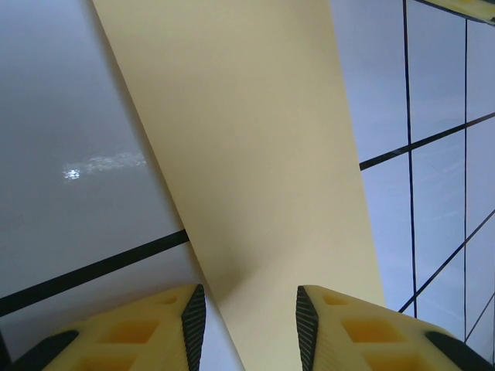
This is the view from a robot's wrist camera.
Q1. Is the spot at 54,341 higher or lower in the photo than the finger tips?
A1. Lower

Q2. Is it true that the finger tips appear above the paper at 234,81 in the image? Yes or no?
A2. No

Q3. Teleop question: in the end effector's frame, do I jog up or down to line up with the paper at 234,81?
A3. Up

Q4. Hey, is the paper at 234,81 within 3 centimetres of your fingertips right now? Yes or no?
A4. No

